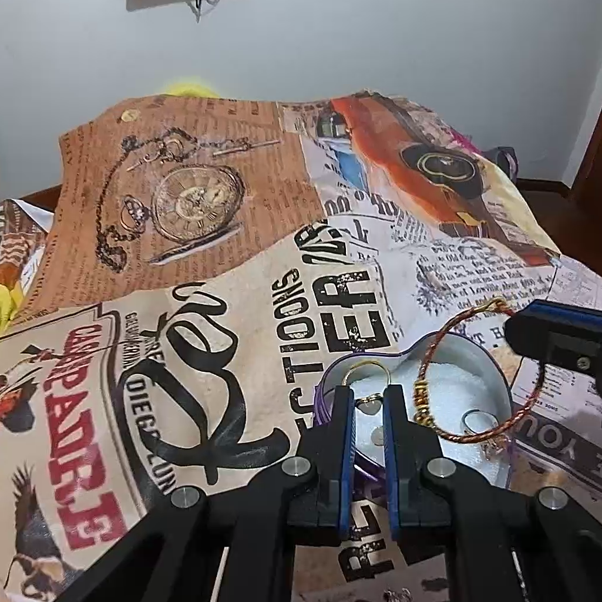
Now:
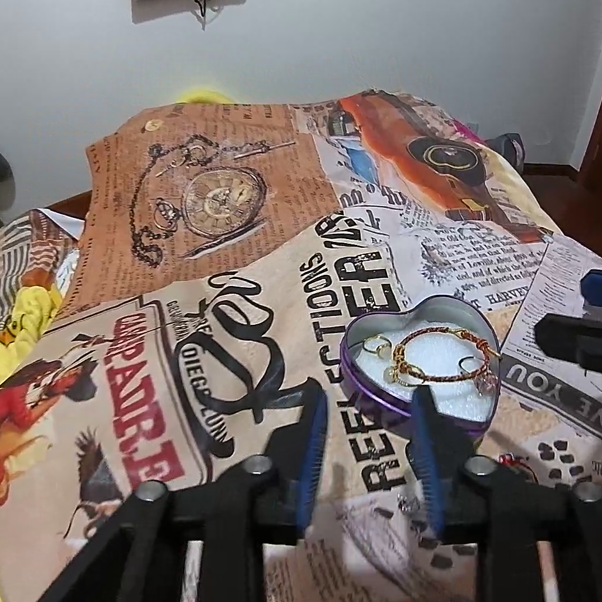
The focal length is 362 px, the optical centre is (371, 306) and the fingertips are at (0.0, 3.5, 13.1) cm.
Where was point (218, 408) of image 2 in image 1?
[168, 455]
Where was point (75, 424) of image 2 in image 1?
[12, 459]
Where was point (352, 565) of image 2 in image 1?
out of view
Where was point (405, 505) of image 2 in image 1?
[391, 598]
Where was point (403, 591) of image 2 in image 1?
out of view
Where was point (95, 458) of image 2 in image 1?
[30, 504]
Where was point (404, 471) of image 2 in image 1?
[391, 553]
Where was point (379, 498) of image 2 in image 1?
[360, 588]
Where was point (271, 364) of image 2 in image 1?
[229, 407]
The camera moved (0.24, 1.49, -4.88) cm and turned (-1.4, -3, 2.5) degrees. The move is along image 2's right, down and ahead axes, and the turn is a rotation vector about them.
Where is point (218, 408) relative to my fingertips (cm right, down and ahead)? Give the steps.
Same point in image 1: (168, 455)
Lens distortion: too large to triangulate
Estimated depth ≈ 22.4 cm
Right of the camera ≈ -10.4 cm
Down from the camera ≈ 6.9 cm
From the fingertips = (right, down, depth) - fingertips = (-10.4, 6.9, 22.4) - (0.0, 3.5, 13.1) = (-10.4, 3.4, 9.3) cm
If I closed now, would that point be between the fingertips? no
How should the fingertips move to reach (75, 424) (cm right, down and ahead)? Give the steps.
Same point in image 1: (12, 459)
Lens distortion: too large to triangulate
Estimated depth ≈ 17.9 cm
Right of the camera ≈ -20.7 cm
Down from the camera ≈ 8.3 cm
From the fingertips = (right, down, depth) - fingertips = (-20.7, 8.3, 17.9) - (0.0, 3.5, 13.1) = (-20.7, 4.8, 4.8) cm
If I closed now, would that point be between the fingertips? no
